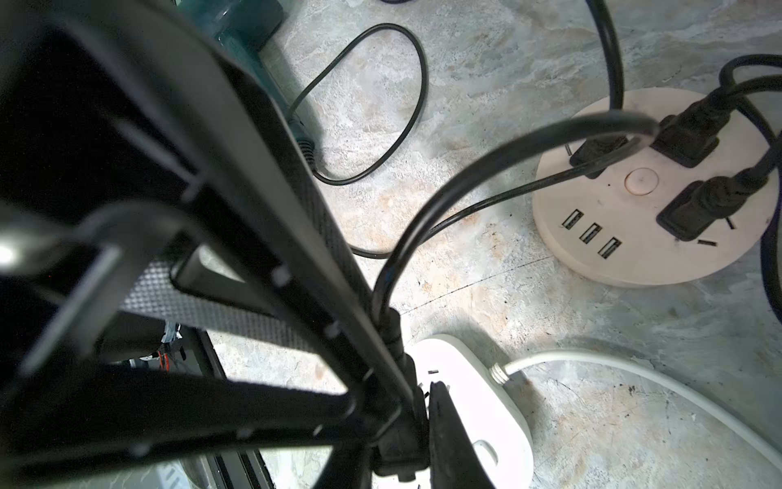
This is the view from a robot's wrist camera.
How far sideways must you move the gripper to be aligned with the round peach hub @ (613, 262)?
12cm to the right

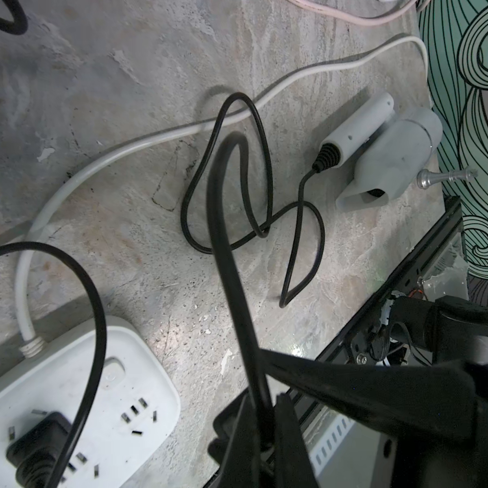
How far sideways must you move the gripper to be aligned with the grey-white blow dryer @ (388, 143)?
14cm to the right

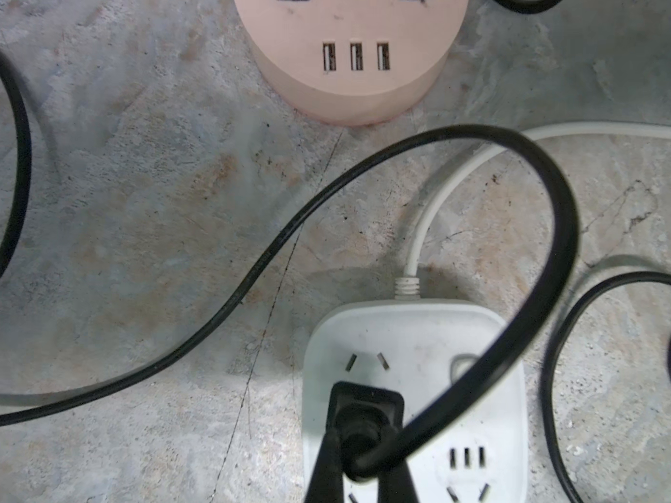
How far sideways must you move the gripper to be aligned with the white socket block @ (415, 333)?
2cm to the right

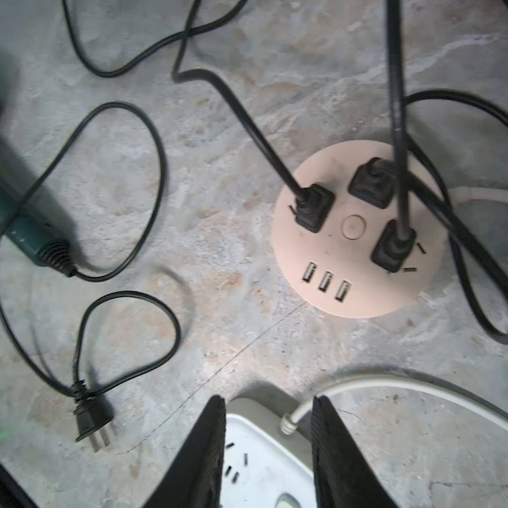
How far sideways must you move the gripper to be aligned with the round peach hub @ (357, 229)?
6cm to the right

